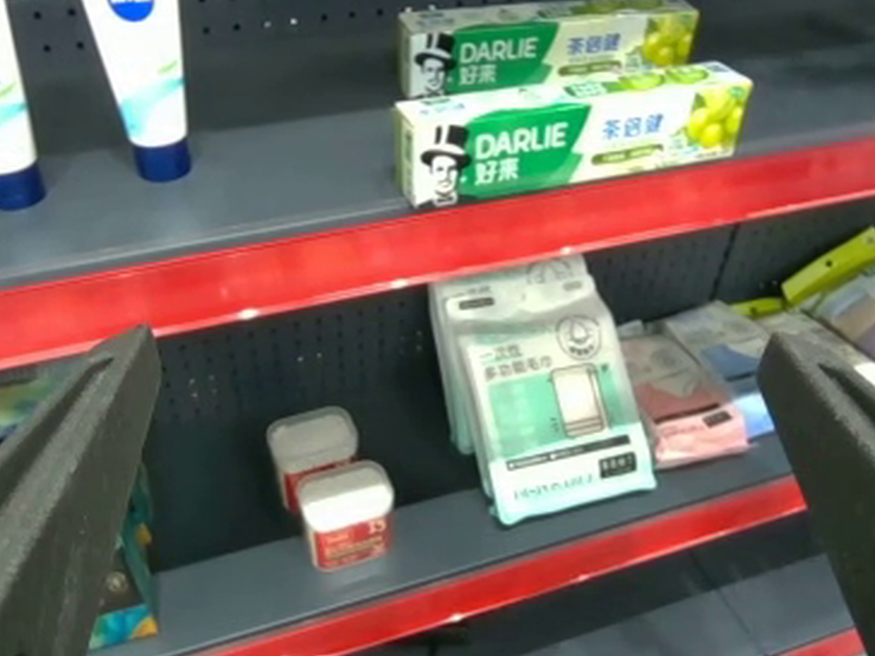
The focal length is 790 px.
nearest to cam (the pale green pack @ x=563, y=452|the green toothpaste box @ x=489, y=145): green toothpaste box
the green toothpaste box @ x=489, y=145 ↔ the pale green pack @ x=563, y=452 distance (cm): 43
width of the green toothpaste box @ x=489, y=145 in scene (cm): 6
